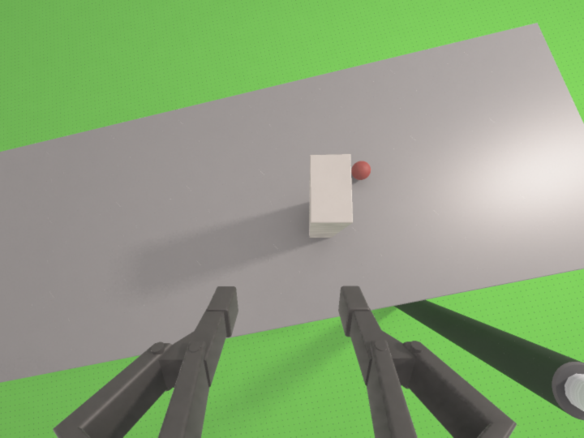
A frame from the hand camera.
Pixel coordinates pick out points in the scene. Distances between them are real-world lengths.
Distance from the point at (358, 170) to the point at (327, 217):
0.25 metres
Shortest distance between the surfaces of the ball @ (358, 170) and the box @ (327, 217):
0.07 metres
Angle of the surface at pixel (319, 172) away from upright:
90 degrees
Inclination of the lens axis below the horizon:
80 degrees
